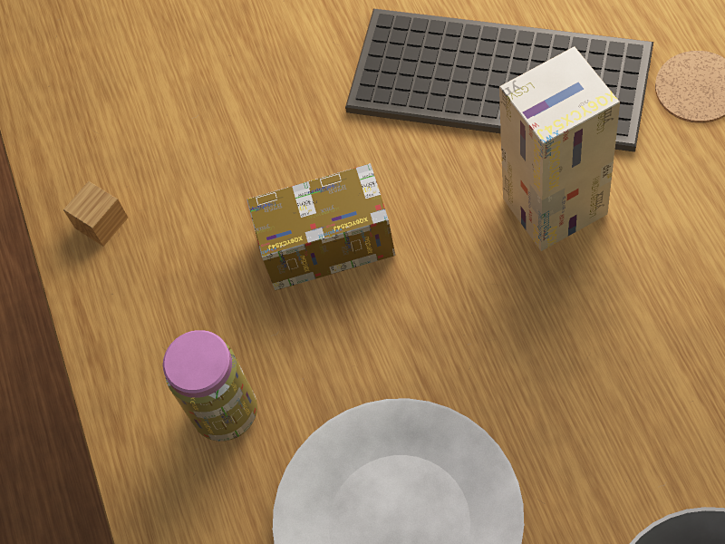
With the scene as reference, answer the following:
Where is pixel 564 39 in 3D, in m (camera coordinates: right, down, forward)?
(0.211, -0.243, 1.358)

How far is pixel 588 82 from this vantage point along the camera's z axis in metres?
1.117

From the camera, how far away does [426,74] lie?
53.44 inches

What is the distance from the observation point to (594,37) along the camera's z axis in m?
1.358

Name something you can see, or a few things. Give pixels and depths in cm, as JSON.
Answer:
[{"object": "block", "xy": [95, 213], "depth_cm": 129.9}, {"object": "coaster", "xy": [692, 86], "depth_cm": 132.9}]

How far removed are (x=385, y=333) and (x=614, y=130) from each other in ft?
0.956

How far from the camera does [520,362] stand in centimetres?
121.9

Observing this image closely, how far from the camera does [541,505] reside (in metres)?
1.155

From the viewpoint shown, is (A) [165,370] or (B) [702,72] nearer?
(A) [165,370]

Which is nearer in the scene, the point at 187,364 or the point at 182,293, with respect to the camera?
the point at 187,364

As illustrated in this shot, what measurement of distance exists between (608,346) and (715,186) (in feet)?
0.669

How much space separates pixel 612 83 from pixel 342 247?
0.333 meters

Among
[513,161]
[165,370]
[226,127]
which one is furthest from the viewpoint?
[226,127]

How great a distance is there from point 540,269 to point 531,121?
201mm

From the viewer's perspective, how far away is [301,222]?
1229 millimetres

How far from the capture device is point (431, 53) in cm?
136.9

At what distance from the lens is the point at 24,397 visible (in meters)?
2.141

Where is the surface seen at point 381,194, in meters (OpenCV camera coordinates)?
(0.020, -0.079, 1.318)
